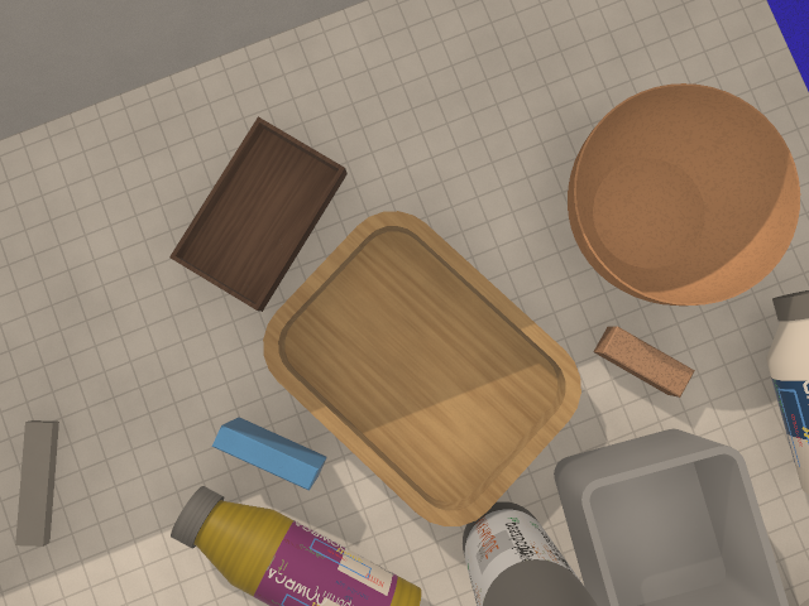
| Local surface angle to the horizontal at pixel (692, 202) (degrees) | 0 |
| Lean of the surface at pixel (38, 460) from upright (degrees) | 90 |
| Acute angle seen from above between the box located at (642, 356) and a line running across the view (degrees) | 30 |
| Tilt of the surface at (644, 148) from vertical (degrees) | 53 |
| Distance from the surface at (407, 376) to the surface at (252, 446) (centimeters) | 9 |
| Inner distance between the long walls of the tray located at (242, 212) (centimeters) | 6 |
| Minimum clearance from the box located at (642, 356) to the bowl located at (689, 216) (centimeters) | 2 |
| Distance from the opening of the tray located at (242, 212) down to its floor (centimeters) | 1 |
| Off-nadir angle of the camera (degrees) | 4 |
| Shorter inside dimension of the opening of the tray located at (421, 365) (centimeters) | 11 |
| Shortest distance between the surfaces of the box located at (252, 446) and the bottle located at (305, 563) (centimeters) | 2 |
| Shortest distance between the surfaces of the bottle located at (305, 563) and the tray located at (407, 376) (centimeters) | 4 |
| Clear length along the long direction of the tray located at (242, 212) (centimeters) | 9 |
